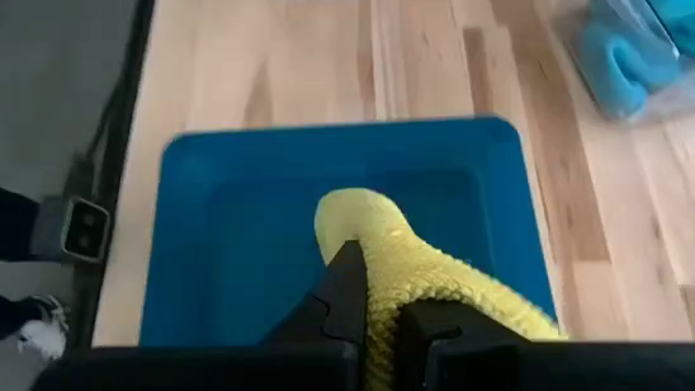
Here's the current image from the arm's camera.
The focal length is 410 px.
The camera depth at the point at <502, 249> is 309 millimetres.
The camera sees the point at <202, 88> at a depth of 395 millimetres.
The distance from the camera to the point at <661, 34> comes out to 308 millimetres.
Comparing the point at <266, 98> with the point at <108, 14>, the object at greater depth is the point at <108, 14>.
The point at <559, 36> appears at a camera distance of 402 millimetres.
